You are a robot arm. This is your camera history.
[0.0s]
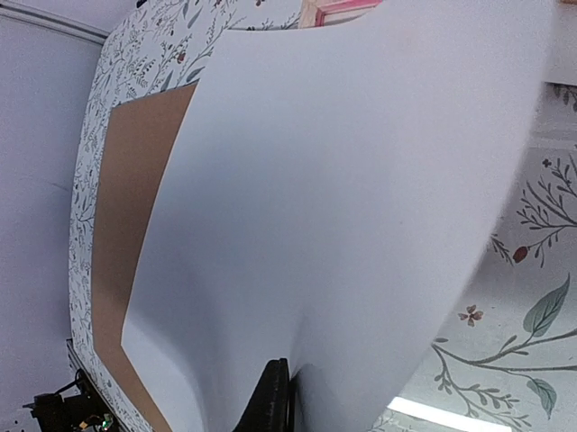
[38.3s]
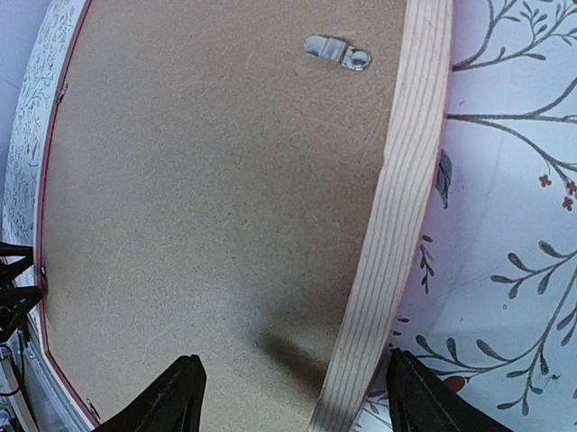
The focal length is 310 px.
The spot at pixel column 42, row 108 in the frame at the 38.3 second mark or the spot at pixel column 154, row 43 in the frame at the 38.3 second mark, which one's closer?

the spot at pixel column 154, row 43 in the frame at the 38.3 second mark

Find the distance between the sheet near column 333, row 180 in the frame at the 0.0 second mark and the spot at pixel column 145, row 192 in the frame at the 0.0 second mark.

22.6 centimetres

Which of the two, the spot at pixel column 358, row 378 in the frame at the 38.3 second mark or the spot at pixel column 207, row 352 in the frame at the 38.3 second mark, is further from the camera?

the spot at pixel column 207, row 352 in the frame at the 38.3 second mark

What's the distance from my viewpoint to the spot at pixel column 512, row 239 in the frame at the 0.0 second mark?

11.7 centimetres

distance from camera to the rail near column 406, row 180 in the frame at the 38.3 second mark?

8.9 centimetres

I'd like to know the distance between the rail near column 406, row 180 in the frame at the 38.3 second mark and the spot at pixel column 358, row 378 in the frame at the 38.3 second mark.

6.6 centimetres

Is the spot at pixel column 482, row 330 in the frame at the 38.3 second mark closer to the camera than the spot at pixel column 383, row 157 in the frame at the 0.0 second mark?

yes

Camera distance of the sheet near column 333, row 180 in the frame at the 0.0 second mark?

17.4 centimetres

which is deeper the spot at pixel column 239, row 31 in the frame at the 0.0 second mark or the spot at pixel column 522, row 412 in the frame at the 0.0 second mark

the spot at pixel column 239, row 31 in the frame at the 0.0 second mark

